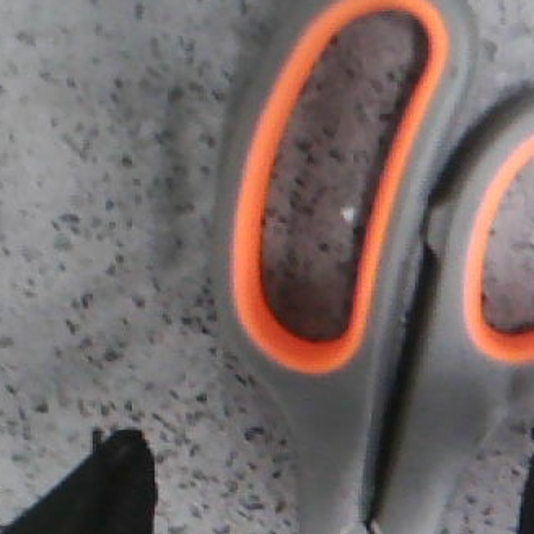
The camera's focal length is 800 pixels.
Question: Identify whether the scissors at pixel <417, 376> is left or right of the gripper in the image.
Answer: right

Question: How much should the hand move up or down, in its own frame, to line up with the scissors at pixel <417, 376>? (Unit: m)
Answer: 0.005 up

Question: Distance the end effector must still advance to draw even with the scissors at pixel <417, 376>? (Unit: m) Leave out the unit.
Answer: 0.026

